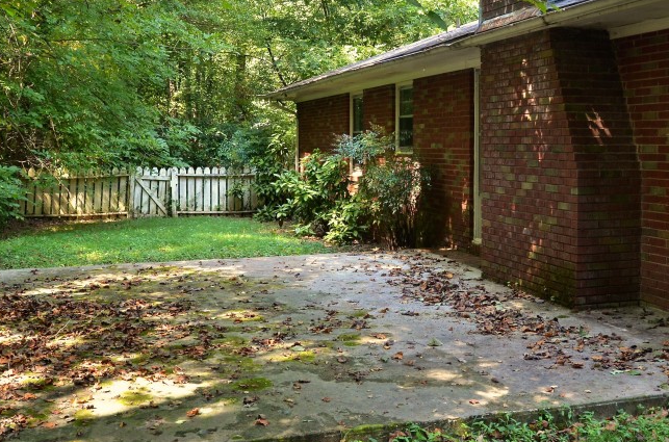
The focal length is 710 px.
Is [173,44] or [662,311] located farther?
[173,44]

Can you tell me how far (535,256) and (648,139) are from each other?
1688 millimetres

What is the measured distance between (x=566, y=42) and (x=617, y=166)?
1.36 metres

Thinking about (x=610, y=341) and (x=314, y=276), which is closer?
(x=610, y=341)

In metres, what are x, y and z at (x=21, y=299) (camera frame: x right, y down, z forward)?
(-3.39, 0.84, 7.83)

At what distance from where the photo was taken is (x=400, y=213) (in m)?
11.6

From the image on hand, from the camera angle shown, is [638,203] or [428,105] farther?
[428,105]

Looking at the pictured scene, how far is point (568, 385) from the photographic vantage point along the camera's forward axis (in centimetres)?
486

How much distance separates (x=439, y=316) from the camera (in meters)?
6.90

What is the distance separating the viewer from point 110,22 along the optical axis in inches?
495

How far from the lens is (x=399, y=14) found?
22.2m

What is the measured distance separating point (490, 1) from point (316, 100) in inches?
360

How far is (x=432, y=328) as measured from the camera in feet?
21.3

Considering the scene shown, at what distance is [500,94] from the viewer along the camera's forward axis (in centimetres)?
814

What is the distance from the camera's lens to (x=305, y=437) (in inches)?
160

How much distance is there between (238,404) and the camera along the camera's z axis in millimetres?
4608

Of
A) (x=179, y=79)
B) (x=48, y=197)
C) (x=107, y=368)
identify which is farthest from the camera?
(x=179, y=79)

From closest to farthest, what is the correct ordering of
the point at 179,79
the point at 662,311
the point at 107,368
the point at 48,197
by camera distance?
the point at 107,368 → the point at 662,311 → the point at 48,197 → the point at 179,79

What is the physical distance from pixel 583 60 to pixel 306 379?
4339 millimetres

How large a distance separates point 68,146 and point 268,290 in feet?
26.5

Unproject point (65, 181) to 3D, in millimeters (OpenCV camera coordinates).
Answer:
(-6614, -984, 17573)

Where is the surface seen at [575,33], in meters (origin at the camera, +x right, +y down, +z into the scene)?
(2.47, -1.92, 7.10)

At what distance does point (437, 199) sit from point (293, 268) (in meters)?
2.93
